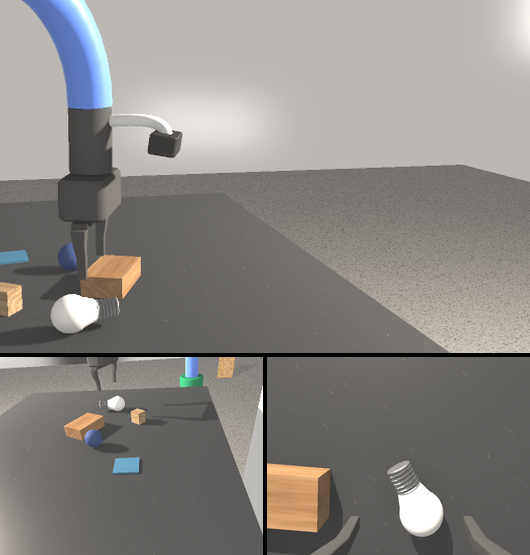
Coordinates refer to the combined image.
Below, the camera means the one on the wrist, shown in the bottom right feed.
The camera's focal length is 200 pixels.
how far is the bulb in front of gripper along the direction its pointing
Use cm. Just the number. Answer: 4
